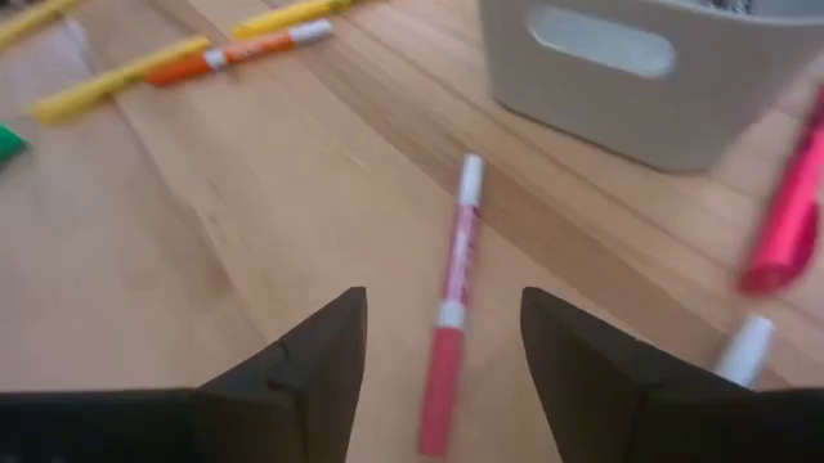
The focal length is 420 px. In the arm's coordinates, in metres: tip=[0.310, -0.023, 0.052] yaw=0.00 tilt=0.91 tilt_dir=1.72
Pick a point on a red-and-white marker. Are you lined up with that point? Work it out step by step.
Red-and-white marker: at (451, 315)
Going straight down, the gripper lands at: (468, 366)
Gap right in the picture ≈ -0.005 m
Gap up in the picture ≈ 0.018 m
Picture right, in the arm's axes = (cos(yaw), sin(yaw)) = (cos(0.00), sin(0.00)) = (1.000, 0.000)
Picture up, in the arm's axes = (-sin(yaw), cos(yaw)) = (0.000, 1.000)
Move = gap right × picture right + gap up × picture up = -0.005 × (1.000, 0.000) + 0.018 × (0.000, 1.000) = (-0.005, 0.018) m
New position = tip + move = (0.310, -0.023) + (-0.005, 0.018) = (0.305, -0.005) m
Length of the move = √((-0.005)² + 0.018²) = 0.019 m
Lined up (within 0.02 m)? 0.019 < 0.02, so yes
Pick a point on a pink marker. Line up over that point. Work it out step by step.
Pink marker: at (786, 219)
Going straight down, the gripper lands at: (468, 366)
Gap right in the picture ≈ 0.131 m
Gap up in the picture ≈ 0.049 m
Picture right, in the arm's axes = (cos(yaw), sin(yaw)) = (cos(0.00), sin(0.00)) = (1.000, 0.000)
Picture up, in the arm's axes = (-sin(yaw), cos(yaw)) = (0.000, 1.000)
Move = gap right × picture right + gap up × picture up = 0.131 × (1.000, 0.000) + 0.049 × (0.000, 1.000) = (0.131, 0.049) m
New position = tip + move = (0.310, -0.023) + (0.131, 0.049) = (0.441, 0.026) m
Length of the move = √(0.131² + 0.049²) = 0.140 m
Already lined up (within 0.02 m)? 0.140 ≥ 0.02, so no
